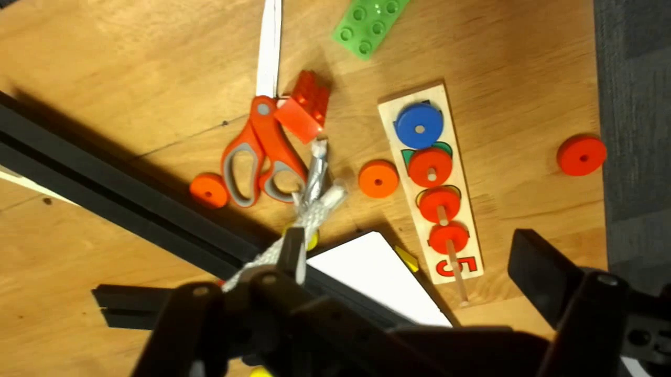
1. With 12 o'clock as straight ahead, which is closer to the direction of the red-orange disc @ <572, 157> for a viewer at the camera looking where it looks: 3 o'clock or 9 o'clock?
(a) 9 o'clock
(b) 3 o'clock
(b) 3 o'clock
2. To stack the green brick @ <367, 26> on top of the red-orange disc @ <572, 157>, which way across the picture must the green brick @ <367, 26> be moved, right or left?
(a) left
(b) right
(b) right
